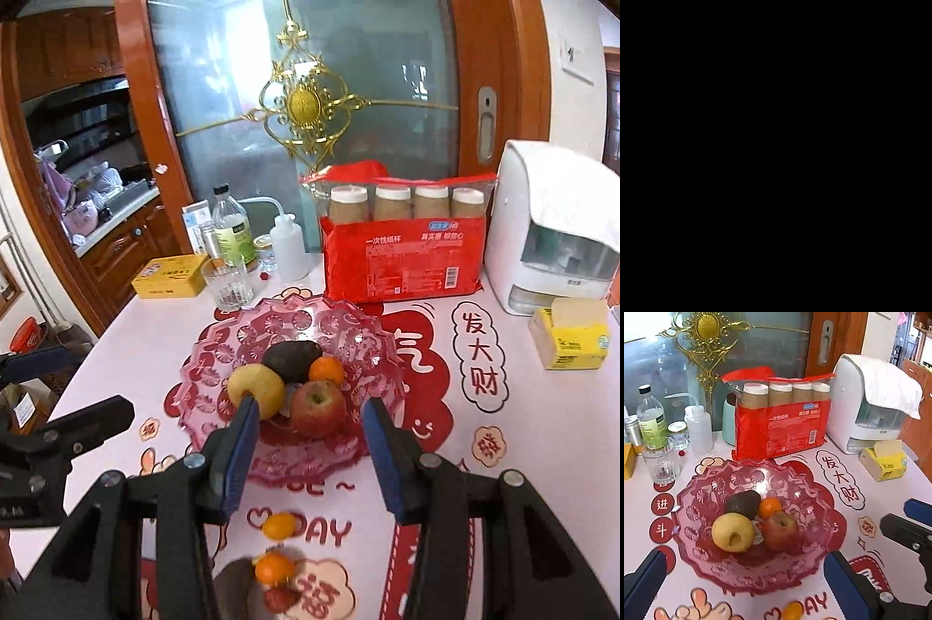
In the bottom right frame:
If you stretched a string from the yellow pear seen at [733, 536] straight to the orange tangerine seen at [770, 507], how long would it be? 94 mm.
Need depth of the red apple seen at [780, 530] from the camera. 323 mm.
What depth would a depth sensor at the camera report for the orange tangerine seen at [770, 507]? 377 mm.
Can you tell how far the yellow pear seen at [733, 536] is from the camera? 312 mm.
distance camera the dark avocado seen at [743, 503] 365 mm.
